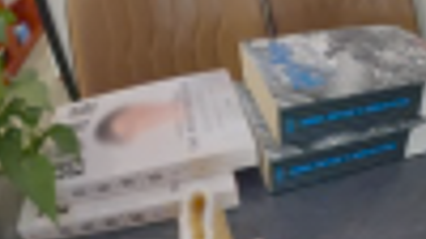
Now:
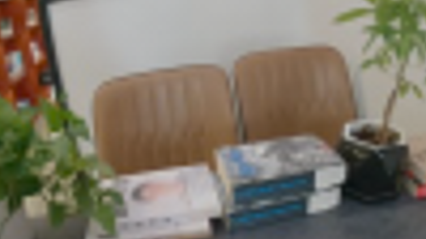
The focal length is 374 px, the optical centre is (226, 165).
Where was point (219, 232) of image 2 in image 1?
[251, 199]
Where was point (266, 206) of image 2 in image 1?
[339, 147]
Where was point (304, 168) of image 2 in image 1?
[406, 77]
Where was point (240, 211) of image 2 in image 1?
[293, 155]
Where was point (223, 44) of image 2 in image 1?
out of view
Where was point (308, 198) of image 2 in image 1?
[409, 131]
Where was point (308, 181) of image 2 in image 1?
[412, 101]
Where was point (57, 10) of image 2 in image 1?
out of view
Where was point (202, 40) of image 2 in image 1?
out of view
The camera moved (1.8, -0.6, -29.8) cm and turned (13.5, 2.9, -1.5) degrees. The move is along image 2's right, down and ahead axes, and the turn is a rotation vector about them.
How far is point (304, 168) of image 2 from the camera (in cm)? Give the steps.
Same point in image 1: (406, 77)
Lens distortion: too large to triangulate
Estimated depth ~ 61.9 cm
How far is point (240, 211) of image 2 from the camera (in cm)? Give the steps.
Same point in image 1: (293, 155)
Lens distortion: small
Without the rotation = (293, 155) rotated by (-13.5, -2.9, 1.5) degrees = (274, 246)
Disparity in y = 246 - 211 = 35 px
Pixels from centre = 246 - 165 = 81 px
Depth = (focal length * move down - pixels from centre * move ahead) / disparity = (374 * (-0.6) - 81 * (-29.8)) / 35 = (-224.4 - (-2413.8)) / 35 = 2189.4 / 35 = 62.6 cm
